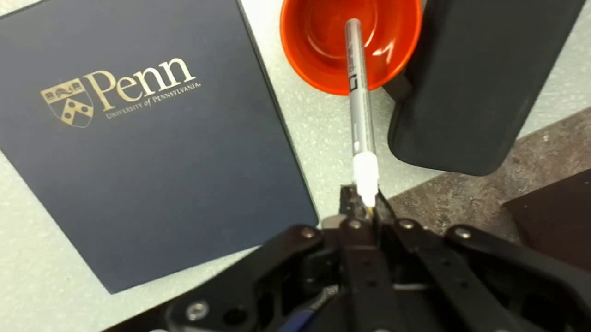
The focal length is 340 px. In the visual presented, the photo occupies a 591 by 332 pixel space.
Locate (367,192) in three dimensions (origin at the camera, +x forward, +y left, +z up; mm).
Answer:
(154, -32, -12)

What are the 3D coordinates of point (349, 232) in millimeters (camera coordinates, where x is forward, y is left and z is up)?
(122, -19, -24)

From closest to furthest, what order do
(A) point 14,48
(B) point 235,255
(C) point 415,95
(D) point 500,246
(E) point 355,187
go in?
(D) point 500,246 < (E) point 355,187 < (C) point 415,95 < (A) point 14,48 < (B) point 235,255

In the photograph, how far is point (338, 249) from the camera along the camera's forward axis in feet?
0.396

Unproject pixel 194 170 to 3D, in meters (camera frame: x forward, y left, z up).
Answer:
(0.343, 0.104, -0.004)

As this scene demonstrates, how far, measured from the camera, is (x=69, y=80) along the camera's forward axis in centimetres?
29.9

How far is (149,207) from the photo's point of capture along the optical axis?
35.7 centimetres

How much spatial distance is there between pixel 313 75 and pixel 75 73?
0.700ft

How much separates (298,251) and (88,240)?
0.347m

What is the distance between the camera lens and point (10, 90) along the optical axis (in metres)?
0.298

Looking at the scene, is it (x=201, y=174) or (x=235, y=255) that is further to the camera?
(x=235, y=255)

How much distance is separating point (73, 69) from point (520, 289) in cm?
34.8

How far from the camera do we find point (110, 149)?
32.7 cm

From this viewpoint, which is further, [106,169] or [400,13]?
[106,169]

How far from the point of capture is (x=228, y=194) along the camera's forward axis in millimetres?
357

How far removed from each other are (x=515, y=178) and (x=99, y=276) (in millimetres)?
1422

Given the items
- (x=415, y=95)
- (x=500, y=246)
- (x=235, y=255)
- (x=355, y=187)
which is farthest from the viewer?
(x=235, y=255)

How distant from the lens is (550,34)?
0.234 meters

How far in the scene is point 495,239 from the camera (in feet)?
0.381

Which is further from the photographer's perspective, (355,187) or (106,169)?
(106,169)

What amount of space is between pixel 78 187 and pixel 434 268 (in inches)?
14.05

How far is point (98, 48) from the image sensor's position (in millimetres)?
290

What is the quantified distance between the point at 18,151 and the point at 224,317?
344mm
